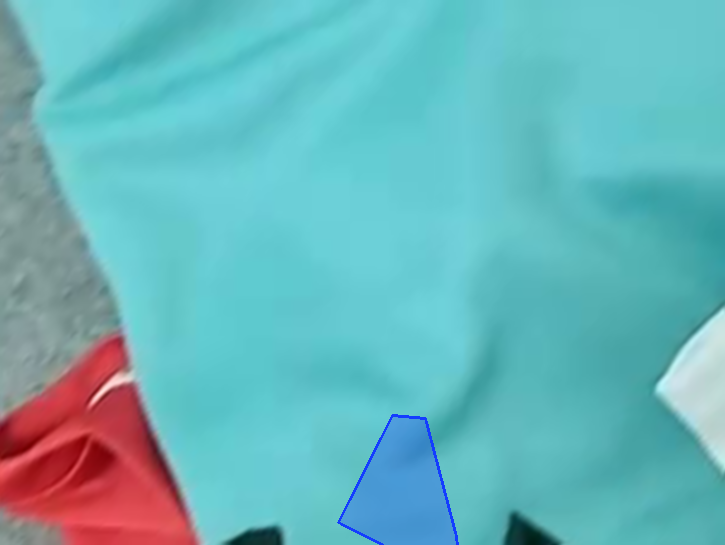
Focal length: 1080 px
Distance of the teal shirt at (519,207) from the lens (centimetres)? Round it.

23 cm

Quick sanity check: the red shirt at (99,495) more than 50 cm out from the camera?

No

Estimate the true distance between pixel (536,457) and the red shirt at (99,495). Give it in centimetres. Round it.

11 cm

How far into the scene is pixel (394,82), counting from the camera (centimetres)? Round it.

23 cm

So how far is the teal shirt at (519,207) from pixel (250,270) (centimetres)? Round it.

6 cm

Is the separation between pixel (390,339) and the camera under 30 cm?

Yes

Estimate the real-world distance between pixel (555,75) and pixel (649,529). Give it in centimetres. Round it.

10 cm

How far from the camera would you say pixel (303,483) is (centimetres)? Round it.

22 cm

